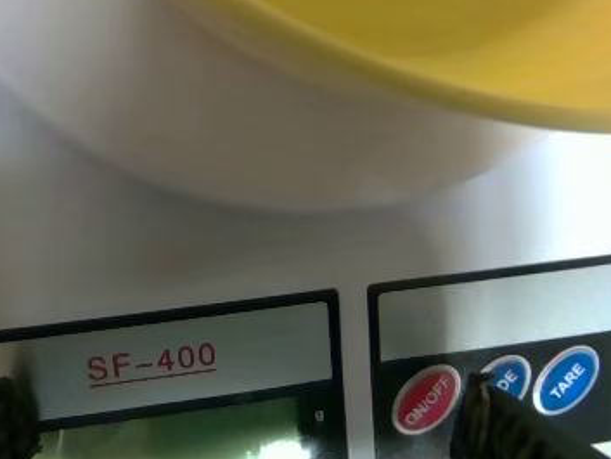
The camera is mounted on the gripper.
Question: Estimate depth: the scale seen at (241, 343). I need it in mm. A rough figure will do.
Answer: 100 millimetres.

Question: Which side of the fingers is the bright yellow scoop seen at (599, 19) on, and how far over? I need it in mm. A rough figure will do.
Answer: Right 49 millimetres.

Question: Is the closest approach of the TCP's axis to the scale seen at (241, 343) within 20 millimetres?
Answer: Yes.

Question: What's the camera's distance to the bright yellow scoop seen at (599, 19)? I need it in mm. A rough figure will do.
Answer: 76 millimetres.

